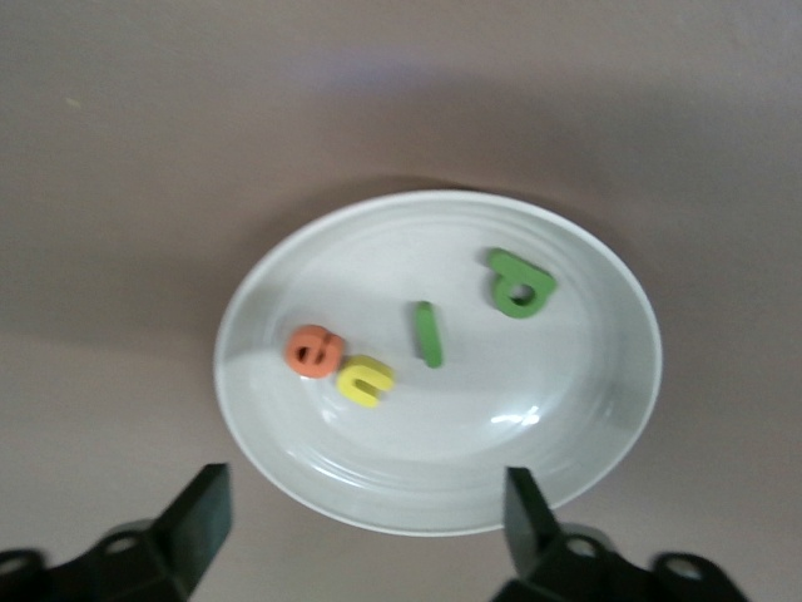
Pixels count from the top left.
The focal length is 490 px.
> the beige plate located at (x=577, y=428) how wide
~7.6 inches
